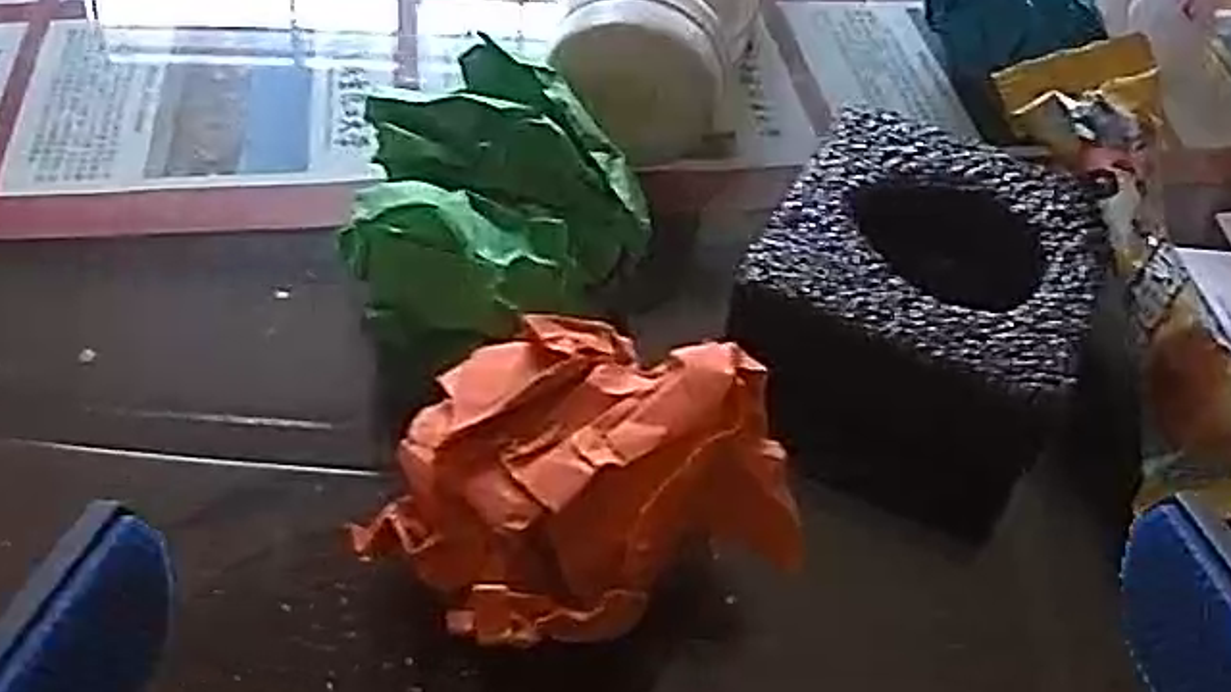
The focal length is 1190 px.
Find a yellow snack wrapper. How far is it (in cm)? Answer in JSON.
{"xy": [1172, 320], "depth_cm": 21.2}
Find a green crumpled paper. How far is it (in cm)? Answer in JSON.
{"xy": [495, 206], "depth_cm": 22.7}
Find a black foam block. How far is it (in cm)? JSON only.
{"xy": [922, 310], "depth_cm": 21.3}
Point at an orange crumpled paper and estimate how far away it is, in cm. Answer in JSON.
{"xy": [583, 471], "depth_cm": 16.5}
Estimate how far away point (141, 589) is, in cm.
10.0
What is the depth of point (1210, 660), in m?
0.090
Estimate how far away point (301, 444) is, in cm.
20.8
